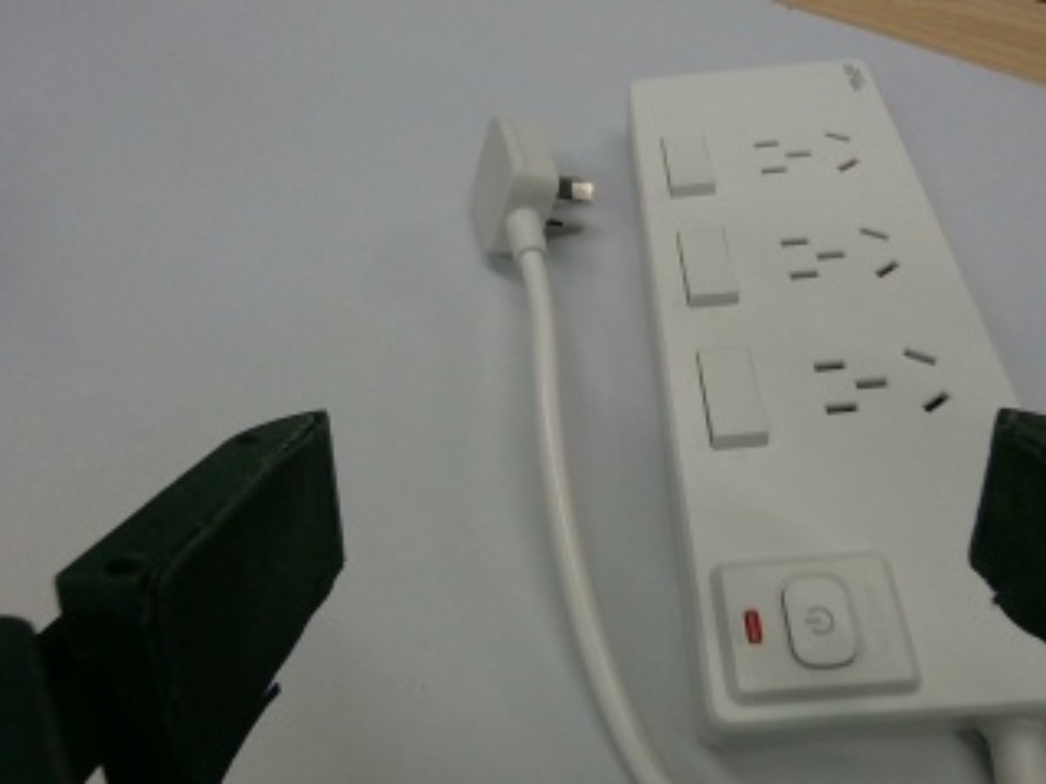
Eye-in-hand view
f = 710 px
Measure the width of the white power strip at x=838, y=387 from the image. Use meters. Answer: 0.086 m
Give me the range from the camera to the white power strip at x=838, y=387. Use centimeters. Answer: 18.0 cm
